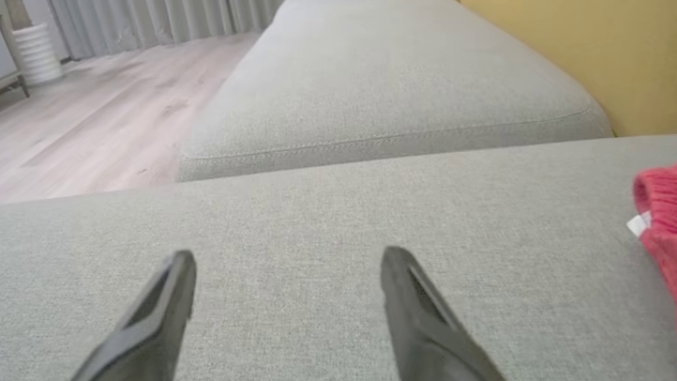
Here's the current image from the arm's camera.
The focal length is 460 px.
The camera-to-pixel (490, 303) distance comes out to 0.23m.
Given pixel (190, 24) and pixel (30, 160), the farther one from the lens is pixel (190, 24).
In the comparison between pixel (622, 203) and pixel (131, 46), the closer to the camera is pixel (622, 203).
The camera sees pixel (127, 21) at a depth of 3.56m.
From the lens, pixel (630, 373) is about 0.19m away.
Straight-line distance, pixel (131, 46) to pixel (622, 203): 4.00m.
